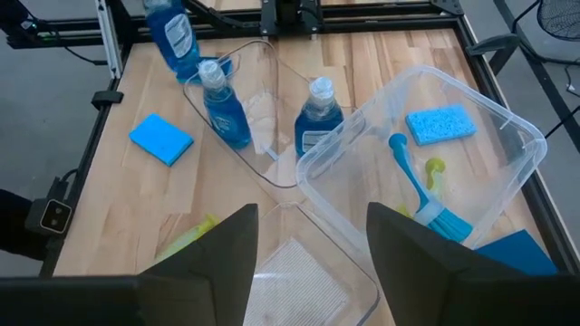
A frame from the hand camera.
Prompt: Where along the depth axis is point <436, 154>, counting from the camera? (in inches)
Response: 19.6 inches

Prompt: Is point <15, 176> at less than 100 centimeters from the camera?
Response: no

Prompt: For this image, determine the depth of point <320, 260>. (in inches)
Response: 16.7 inches

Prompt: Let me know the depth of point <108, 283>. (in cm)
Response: 3.5 centimeters

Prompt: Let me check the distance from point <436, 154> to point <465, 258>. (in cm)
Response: 48.6 centimeters

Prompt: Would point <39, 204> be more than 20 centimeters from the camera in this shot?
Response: yes

